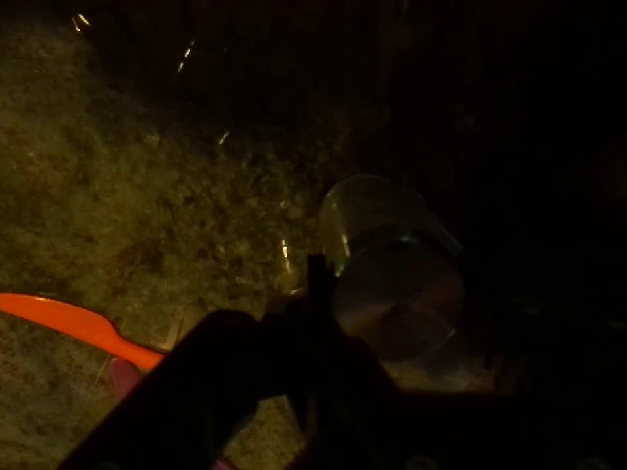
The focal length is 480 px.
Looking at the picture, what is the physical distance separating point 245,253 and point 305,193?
0.188 feet

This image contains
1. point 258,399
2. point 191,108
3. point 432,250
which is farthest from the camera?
point 191,108

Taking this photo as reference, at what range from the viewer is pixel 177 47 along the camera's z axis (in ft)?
0.89

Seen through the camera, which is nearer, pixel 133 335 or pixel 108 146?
pixel 108 146

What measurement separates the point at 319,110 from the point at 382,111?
0.04 metres

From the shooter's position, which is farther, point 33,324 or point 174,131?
point 33,324

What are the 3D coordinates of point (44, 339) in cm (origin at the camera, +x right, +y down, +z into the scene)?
(-18.4, 7.1, 32.2)

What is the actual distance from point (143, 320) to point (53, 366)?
0.237 ft

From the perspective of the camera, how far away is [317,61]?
0.28 m

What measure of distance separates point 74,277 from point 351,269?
238 millimetres

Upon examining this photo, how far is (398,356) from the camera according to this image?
15.1 centimetres

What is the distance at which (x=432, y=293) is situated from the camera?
14.5cm

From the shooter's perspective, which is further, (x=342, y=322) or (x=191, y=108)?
(x=191, y=108)

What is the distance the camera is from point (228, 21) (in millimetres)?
268

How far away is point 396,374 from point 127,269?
8.31 inches

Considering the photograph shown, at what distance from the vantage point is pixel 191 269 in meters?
0.32

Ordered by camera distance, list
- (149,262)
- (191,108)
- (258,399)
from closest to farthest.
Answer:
1. (258,399)
2. (191,108)
3. (149,262)

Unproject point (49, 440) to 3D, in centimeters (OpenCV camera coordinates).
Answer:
(-19.6, 15.3, 35.1)

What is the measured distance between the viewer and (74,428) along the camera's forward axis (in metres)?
0.35

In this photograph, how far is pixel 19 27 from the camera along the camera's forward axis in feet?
0.84

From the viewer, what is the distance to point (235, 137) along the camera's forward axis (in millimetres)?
290

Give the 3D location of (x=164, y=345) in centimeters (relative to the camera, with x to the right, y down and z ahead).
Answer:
(-10.5, 7.8, 33.5)

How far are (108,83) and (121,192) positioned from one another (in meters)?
0.06
